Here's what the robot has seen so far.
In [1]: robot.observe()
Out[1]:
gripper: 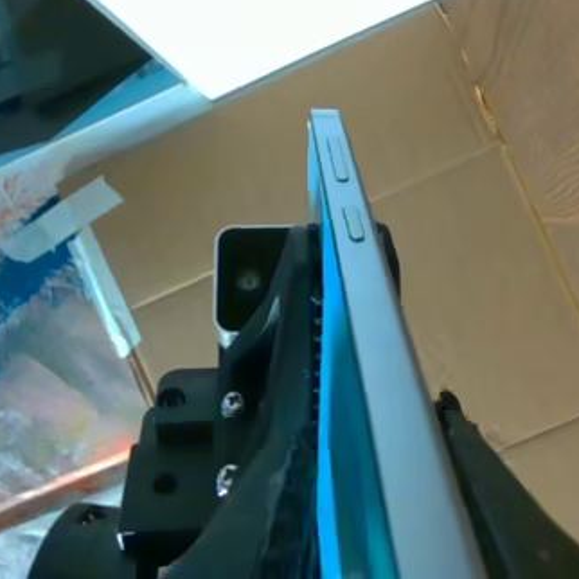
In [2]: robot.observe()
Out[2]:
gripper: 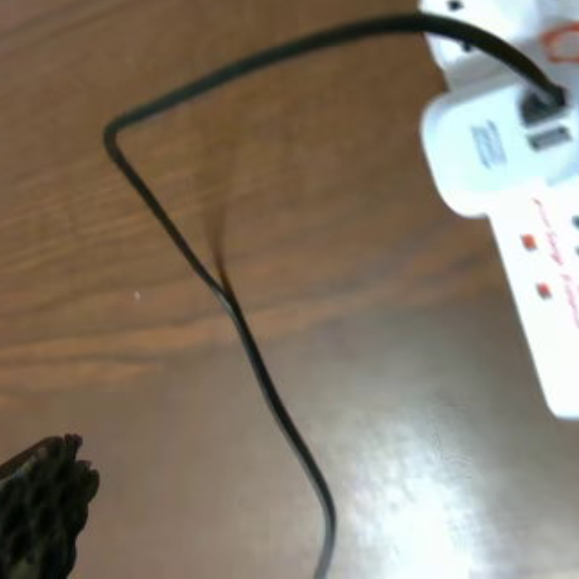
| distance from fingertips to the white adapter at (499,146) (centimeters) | 15.6 |
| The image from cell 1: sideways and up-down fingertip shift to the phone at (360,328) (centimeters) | right: 0.2 / up: 2.2 |
